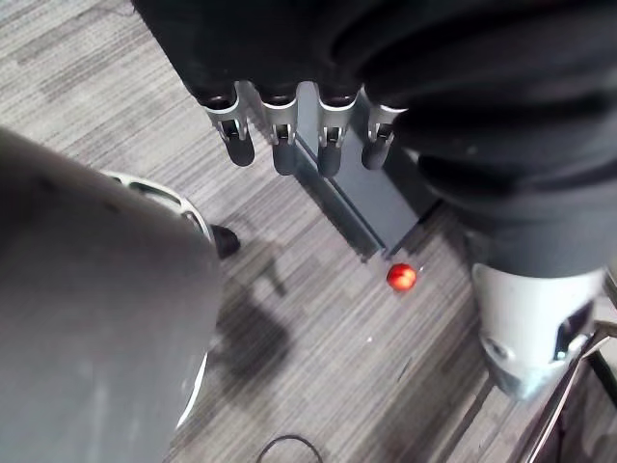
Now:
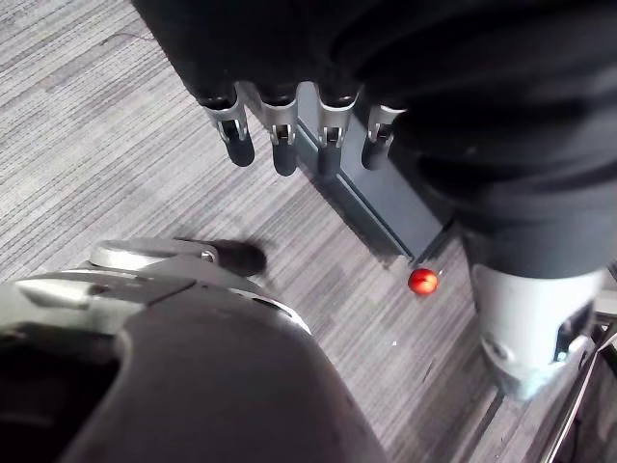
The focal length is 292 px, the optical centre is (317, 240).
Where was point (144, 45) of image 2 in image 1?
[120, 21]
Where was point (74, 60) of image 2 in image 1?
[49, 33]
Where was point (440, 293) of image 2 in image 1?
[419, 290]
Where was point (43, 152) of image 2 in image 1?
[11, 124]
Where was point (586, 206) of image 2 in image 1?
on the gripper
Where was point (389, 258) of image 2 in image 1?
[368, 252]
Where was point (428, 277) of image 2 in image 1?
[406, 272]
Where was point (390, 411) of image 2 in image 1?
[362, 409]
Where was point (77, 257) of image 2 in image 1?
hidden
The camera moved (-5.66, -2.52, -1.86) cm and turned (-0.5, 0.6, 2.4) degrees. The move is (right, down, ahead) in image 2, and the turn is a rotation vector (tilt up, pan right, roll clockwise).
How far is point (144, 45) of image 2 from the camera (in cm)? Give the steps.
Same point in image 1: (120, 21)
Lens distortion: small
Corrected for the turn = (120, 21) rotated by (0.5, -0.6, -2.4) degrees = (105, 24)
Shift in x = 105 − 144 = -39 px
Pixels from centre = 105 − 317 = -212 px
Depth = (focal length × move right − pixels from centre × move ahead) ÷ shift = (292 × (-5.66) − (-212) × (-1.86)) ÷ (-39) = (-1652.72 − 394.32) ÷ (-39) = -2047.04 ÷ (-39) = 52.5 cm
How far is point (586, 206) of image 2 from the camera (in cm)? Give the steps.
Same point in image 1: it moves with the camera, so can't triangulate
Depth ≈ 6.2 cm
